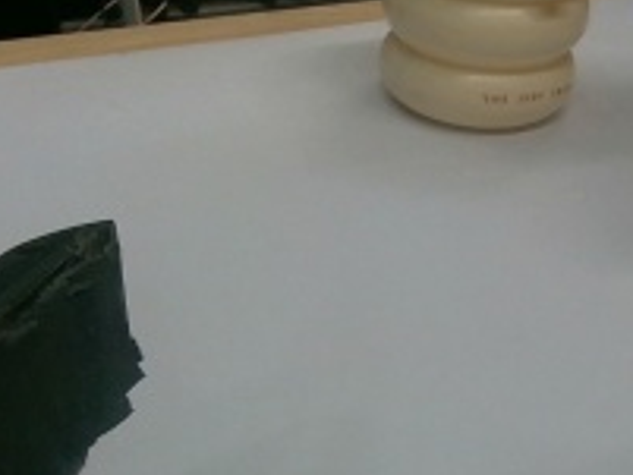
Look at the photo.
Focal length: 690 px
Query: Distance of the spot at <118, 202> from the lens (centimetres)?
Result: The depth is 28.7 centimetres.
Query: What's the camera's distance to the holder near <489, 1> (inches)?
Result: Estimated at 11.6 inches.
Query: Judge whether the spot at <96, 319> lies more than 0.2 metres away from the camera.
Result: no
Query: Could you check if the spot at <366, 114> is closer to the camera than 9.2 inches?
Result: no
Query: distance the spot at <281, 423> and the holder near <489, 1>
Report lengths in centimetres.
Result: 20.4 centimetres
